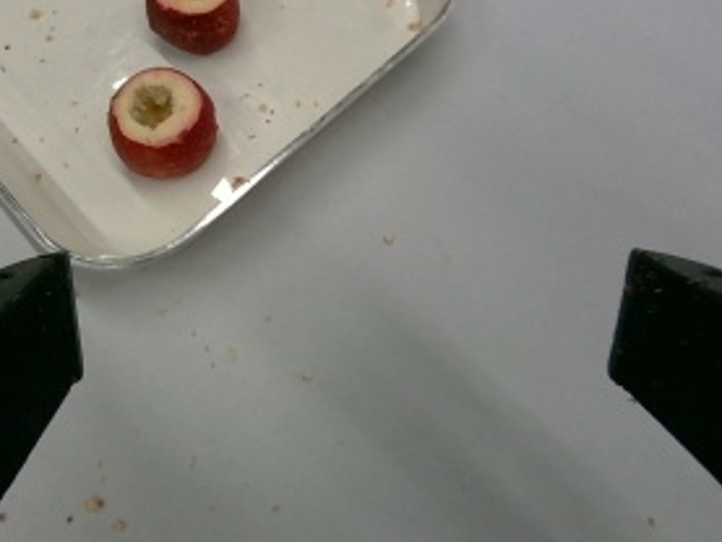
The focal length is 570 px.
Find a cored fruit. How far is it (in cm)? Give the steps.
Pixel: (162, 126)
Endpoints: (164, 69), (164, 175)
Size in the image = 175 - 69 = 106 px
True size: about 3.0 cm
Distance from the camera = focal length * true size / size in the image = 570 * 3.0 / 106 = 16.1 cm
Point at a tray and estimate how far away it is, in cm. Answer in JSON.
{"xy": [6, 14], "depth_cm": 19.7}
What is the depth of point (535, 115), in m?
0.173
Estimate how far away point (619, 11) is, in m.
0.186
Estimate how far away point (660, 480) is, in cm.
13.3
